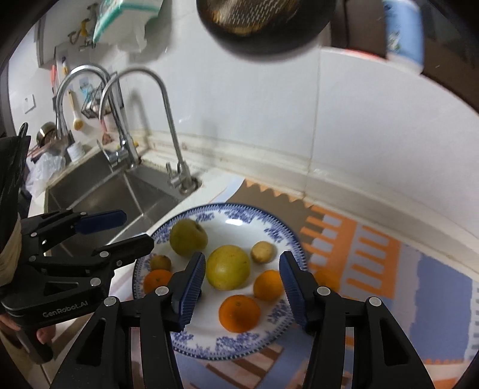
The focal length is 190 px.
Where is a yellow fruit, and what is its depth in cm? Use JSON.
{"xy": [228, 266], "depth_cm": 17.5}
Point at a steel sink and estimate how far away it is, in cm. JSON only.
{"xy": [113, 194], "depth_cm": 40.0}
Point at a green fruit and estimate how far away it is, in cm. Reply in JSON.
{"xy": [188, 237], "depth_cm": 20.9}
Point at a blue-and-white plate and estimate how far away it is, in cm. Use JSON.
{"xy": [209, 211], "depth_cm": 28.1}
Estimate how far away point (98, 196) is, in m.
0.401
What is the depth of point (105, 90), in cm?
15.4
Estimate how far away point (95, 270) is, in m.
0.081
